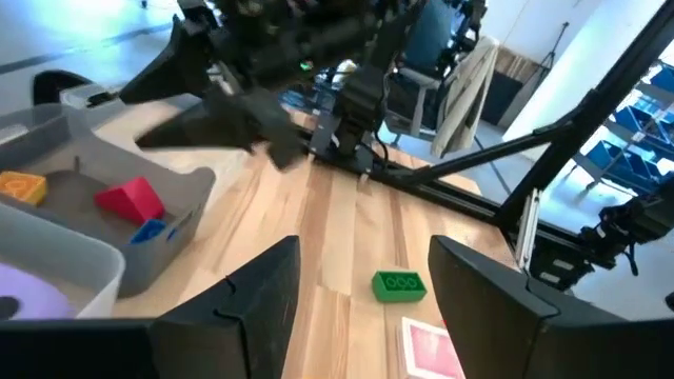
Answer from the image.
Query: Which is closer to where the photo was taken from, the point at (46, 225) or the point at (395, 64)?
Result: The point at (46, 225)
Query: Please report the distance between the lens and the point at (152, 266).
Result: 301 mm
Query: Could you estimate how much farther the point at (113, 42) is from the camera than the point at (526, 306)?
Result: 2590 mm
